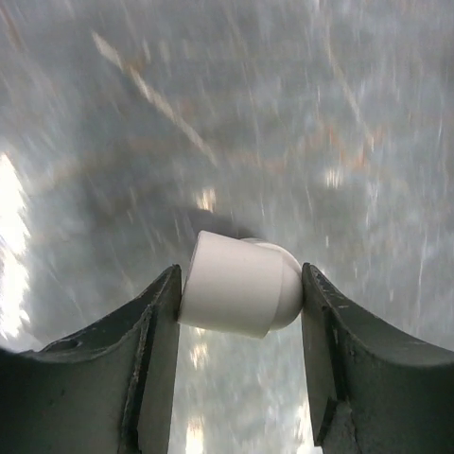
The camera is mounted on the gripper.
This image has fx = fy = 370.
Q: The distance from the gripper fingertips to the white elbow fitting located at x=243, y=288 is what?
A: Roughly 3.2 centimetres.
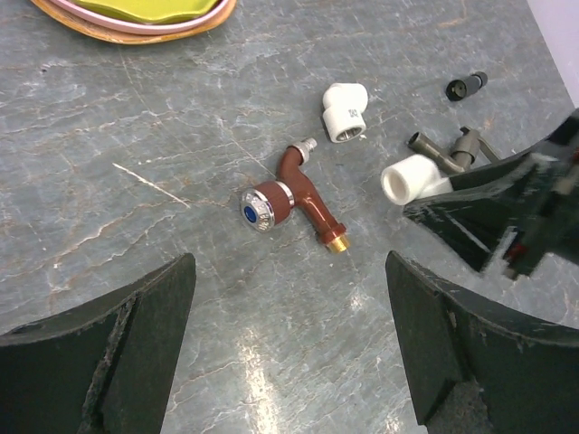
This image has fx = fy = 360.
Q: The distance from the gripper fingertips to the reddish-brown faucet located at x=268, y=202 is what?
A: Roughly 13.7 centimetres.
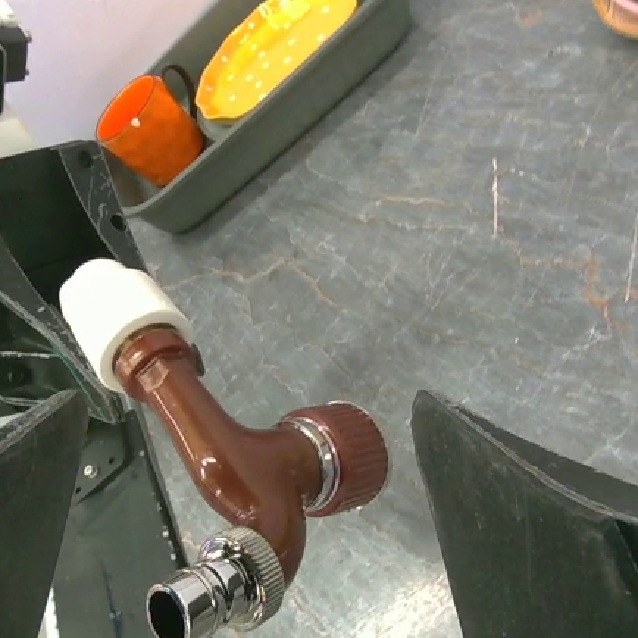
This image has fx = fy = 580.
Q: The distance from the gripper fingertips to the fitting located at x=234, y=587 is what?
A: Roughly 4.3 centimetres.
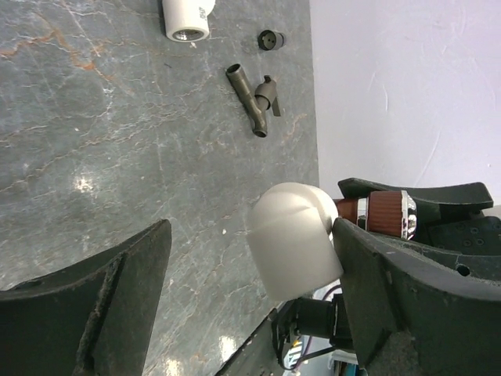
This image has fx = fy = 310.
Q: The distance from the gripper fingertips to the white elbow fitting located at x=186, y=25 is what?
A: Roughly 19.7 centimetres.
